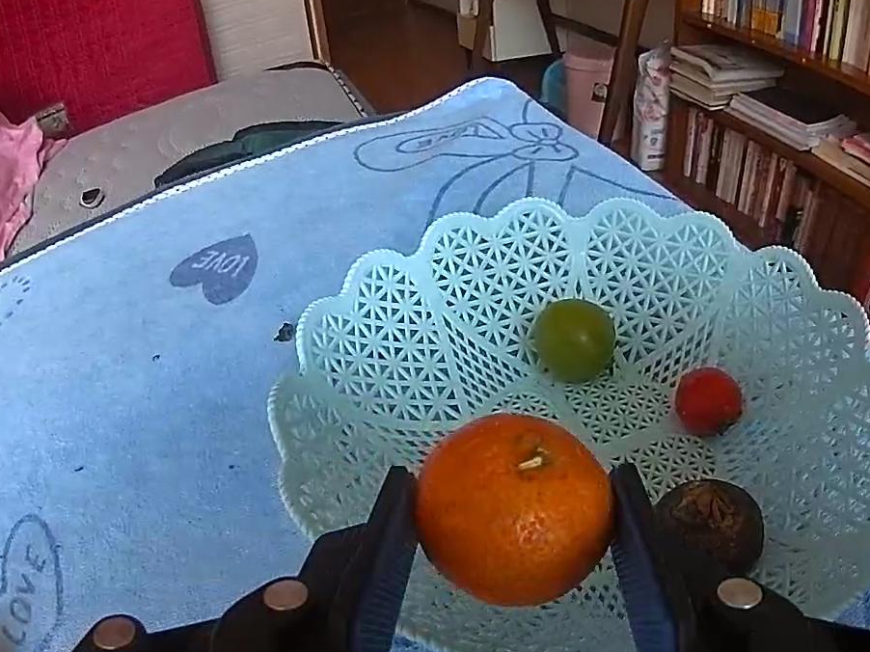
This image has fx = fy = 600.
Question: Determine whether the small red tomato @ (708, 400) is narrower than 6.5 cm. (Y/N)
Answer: Y

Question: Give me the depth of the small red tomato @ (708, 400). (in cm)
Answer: about 22.1 cm

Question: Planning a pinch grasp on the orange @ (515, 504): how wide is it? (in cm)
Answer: about 3.5 cm

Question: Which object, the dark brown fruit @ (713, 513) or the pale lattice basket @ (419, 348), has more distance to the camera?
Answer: the pale lattice basket

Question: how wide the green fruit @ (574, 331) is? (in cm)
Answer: about 3.4 cm

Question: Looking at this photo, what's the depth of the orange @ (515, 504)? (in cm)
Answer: about 9.8 cm

